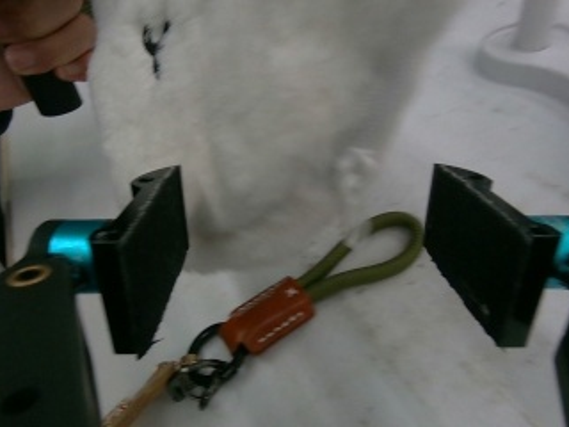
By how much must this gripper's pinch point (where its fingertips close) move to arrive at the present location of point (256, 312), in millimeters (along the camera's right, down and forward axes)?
(-18, 36, 53)

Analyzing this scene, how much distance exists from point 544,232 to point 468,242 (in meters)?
0.02

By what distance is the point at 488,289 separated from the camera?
0.282 ft

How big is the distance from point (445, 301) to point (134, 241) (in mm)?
133

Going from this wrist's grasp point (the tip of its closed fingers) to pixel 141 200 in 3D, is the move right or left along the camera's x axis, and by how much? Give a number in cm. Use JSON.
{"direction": "left", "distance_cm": 3.9}

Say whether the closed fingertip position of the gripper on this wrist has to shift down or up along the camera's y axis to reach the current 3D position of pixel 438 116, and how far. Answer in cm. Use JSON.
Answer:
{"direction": "up", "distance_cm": 6.7}

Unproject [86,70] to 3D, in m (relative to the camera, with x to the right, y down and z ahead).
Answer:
(-0.111, -0.080, 0.213)

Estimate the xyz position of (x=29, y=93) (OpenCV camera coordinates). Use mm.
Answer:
(-148, -70, 219)

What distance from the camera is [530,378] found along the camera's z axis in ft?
0.45

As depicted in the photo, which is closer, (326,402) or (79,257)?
(79,257)

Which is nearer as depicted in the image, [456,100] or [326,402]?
[326,402]

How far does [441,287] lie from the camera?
0.17 m

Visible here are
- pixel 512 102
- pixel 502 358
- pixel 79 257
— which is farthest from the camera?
pixel 512 102

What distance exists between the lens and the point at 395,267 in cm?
17.4

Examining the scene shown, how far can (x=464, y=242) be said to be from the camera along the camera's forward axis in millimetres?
95

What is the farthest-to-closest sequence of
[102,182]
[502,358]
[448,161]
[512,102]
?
[102,182] > [512,102] > [448,161] > [502,358]

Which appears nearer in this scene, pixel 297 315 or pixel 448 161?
pixel 297 315

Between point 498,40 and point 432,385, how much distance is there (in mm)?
233

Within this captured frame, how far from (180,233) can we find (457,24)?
1.025 ft

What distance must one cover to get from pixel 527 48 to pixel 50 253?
0.28 metres

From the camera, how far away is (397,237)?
188 mm

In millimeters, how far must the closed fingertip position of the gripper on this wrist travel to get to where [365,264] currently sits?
79

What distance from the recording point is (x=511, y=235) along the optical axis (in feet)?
0.26

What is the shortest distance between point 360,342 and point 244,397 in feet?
0.17

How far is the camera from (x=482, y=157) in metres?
0.21

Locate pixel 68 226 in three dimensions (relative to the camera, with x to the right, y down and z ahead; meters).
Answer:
(-0.048, 0.003, 0.084)

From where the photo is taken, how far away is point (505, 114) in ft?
0.76
